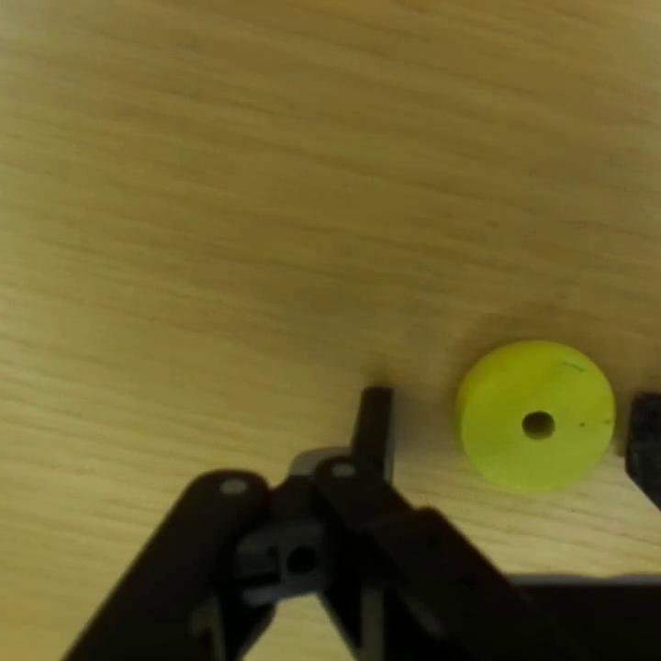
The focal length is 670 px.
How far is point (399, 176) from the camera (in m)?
0.144
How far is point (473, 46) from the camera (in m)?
0.133
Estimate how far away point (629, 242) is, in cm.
14.8
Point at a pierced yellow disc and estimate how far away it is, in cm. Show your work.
Position in the image: (513, 413)
Edge pixels: (457, 429), (615, 403)
Size in pixels = sqrt((615 - 457)**2 + (429 - 403)**2) = 160 px
Actual size ~ 3.6 cm
Distance = focal length * actual size / size in pixels = 670 * 3.6 / 160 = 15.1 cm
